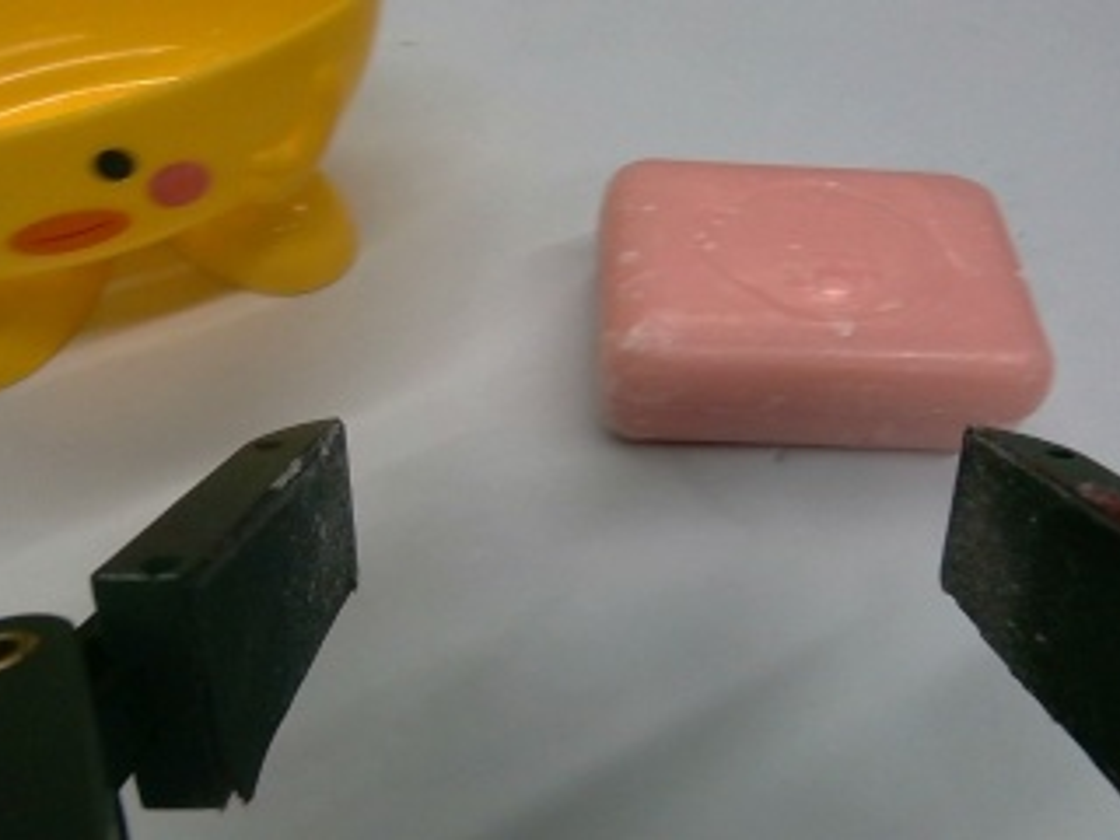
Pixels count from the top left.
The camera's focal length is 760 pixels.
Panning which way, right or left, would be a mistake if you want the yellow oval dish at (64, 131) centred in the shot?

Right

Would shoving the pink soap bar leftward bring it closer to the middle of the picture?

Yes

